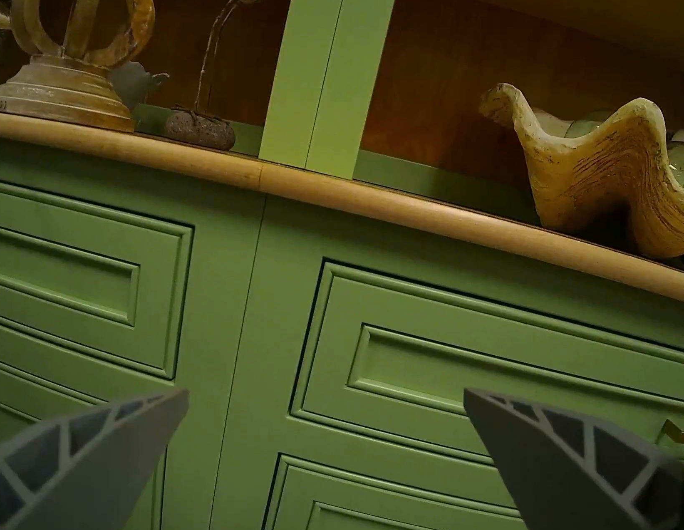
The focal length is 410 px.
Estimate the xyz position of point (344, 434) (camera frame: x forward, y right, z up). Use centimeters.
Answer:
(33.1, 0.3, -14.2)

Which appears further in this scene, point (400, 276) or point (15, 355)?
point (15, 355)

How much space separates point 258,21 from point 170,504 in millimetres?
706

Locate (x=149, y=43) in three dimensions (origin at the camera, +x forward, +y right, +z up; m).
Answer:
(0.670, -0.337, 0.396)

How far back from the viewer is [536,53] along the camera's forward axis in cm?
62.7

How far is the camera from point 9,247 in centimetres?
32.5

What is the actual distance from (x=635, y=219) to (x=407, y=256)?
1.134 ft

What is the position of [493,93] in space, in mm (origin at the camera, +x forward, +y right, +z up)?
(515, 195, 223)

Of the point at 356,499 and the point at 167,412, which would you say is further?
the point at 356,499

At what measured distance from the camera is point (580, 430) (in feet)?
0.247

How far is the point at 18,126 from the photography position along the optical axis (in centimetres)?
27.2

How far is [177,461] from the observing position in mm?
350

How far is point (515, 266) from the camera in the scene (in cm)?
29.0

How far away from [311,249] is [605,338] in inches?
9.28

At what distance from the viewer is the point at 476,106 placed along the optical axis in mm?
655

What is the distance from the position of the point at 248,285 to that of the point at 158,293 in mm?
77

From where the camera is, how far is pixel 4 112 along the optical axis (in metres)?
0.298

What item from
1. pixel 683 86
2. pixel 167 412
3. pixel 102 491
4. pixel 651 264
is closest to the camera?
pixel 102 491

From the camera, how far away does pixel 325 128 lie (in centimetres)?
41.5

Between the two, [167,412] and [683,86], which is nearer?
[167,412]

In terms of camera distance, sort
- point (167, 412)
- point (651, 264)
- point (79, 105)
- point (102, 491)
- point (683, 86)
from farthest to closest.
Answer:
point (683, 86) > point (79, 105) > point (651, 264) > point (167, 412) > point (102, 491)

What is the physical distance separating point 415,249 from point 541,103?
0.511 m

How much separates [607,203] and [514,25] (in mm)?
332
